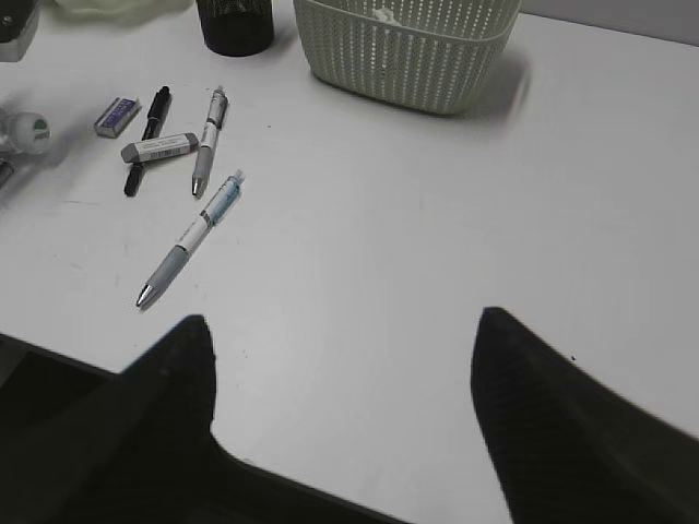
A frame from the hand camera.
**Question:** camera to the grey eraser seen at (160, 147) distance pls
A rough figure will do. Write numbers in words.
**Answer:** Forty-six centimetres

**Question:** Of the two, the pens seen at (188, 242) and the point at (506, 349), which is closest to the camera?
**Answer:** The point at (506, 349)

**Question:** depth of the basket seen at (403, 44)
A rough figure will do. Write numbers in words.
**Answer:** Forty-six centimetres

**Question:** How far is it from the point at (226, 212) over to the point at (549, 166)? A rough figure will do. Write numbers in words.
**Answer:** Twenty-eight centimetres

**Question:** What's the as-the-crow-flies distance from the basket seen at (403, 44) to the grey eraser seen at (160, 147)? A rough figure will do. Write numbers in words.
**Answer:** Twenty-three centimetres

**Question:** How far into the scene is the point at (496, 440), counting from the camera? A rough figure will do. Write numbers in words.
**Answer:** Eleven centimetres

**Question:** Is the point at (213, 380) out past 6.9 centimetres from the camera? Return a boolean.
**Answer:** True

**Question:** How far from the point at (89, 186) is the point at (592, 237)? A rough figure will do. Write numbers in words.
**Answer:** Forty-one centimetres

